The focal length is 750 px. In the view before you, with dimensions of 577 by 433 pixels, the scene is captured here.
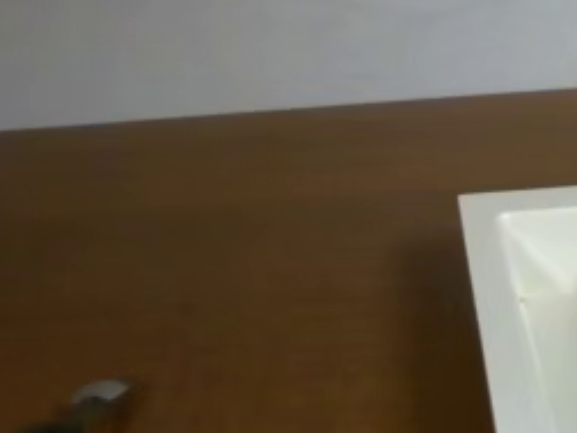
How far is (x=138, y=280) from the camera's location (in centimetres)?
44.4

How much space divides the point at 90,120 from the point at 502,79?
1.106ft

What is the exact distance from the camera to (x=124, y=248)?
0.476 m

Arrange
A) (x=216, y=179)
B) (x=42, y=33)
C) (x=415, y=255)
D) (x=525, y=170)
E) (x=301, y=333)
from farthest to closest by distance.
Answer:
(x=42, y=33) > (x=216, y=179) > (x=525, y=170) > (x=415, y=255) > (x=301, y=333)

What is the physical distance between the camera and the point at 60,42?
617 millimetres

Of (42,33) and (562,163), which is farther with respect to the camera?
(42,33)

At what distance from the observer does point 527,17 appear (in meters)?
0.554

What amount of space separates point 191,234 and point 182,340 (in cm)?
9.9

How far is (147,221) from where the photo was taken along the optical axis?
49.9cm

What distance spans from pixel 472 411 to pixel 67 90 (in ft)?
1.470

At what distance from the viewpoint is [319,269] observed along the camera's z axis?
16.62 inches

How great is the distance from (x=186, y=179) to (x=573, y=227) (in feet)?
0.926

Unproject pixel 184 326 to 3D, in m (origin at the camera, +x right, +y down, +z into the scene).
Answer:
(-0.051, 0.056, 0.402)

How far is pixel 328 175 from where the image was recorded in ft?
1.691

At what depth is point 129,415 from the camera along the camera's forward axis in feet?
1.160

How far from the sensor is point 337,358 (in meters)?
0.359

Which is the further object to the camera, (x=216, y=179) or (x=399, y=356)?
(x=216, y=179)

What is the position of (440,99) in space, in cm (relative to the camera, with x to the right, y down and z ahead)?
(12.4, -9.5, 59.3)

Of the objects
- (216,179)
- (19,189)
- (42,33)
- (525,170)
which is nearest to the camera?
(525,170)

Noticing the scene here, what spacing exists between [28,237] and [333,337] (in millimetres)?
230

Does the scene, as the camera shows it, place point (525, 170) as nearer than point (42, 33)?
Yes

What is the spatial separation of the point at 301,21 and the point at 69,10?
0.573 ft

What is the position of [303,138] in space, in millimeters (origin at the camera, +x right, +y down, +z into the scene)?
(13, -59, 567)
